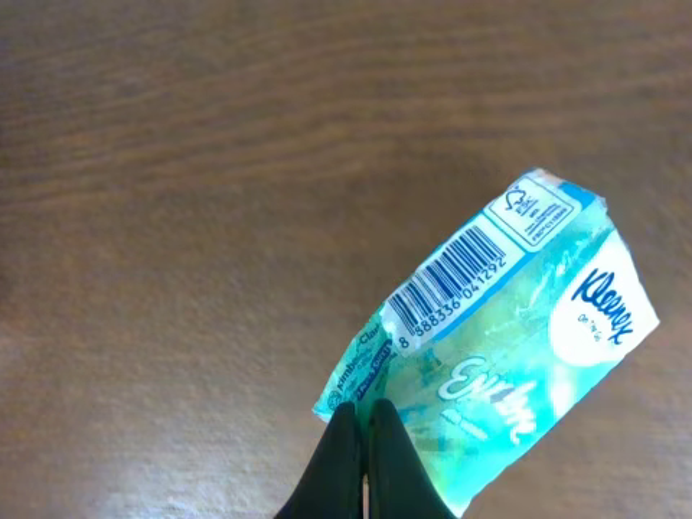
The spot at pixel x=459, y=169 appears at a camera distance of 14 cm.
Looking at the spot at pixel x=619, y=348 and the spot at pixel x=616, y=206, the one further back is the spot at pixel x=616, y=206.
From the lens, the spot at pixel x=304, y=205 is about 16 cm away.
